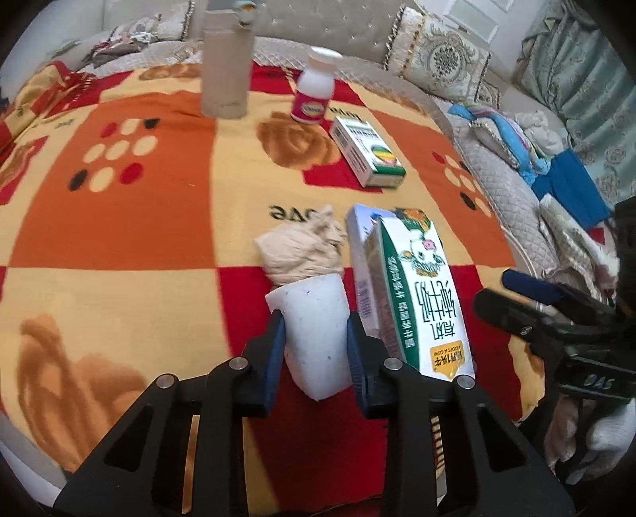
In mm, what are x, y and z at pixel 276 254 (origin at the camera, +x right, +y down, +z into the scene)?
(-24, -3, 153)

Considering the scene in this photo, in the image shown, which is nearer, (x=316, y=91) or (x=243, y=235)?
(x=243, y=235)

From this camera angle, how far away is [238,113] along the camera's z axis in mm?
263

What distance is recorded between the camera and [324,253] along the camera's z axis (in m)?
0.15

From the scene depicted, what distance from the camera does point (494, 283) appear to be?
243 mm

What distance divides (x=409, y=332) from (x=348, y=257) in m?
0.09

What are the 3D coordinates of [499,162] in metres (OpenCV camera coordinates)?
(0.849, -0.449, 0.826)

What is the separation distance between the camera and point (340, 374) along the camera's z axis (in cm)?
11.3

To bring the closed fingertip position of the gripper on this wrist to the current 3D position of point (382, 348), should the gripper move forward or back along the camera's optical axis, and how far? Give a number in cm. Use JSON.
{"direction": "back", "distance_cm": 3.8}

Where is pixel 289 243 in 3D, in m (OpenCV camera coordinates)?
(-0.016, -0.010, 0.154)

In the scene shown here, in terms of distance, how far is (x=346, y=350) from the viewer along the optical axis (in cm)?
11.6

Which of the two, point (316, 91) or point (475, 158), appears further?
point (475, 158)

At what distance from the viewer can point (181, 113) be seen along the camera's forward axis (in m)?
0.25

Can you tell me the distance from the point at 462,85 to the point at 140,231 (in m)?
1.78

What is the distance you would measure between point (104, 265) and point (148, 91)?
13.56 inches

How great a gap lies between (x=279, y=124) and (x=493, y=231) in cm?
34.6

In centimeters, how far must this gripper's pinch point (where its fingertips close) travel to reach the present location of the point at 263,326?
4.6

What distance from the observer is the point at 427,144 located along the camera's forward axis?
0.38 meters

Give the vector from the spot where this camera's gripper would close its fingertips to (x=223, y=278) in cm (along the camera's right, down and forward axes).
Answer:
(-6.6, -2.1, 3.7)

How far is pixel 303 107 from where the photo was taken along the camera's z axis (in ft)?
0.91

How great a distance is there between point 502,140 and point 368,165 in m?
1.09

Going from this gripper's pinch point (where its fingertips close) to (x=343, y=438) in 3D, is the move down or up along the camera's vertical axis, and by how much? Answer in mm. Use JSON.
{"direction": "down", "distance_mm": 85}

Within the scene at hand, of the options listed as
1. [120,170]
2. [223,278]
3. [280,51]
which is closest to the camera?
[223,278]

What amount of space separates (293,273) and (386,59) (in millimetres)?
1581

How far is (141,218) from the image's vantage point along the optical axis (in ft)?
0.56

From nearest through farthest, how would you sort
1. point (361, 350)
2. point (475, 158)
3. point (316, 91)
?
point (361, 350) → point (316, 91) → point (475, 158)

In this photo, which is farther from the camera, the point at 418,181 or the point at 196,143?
the point at 418,181
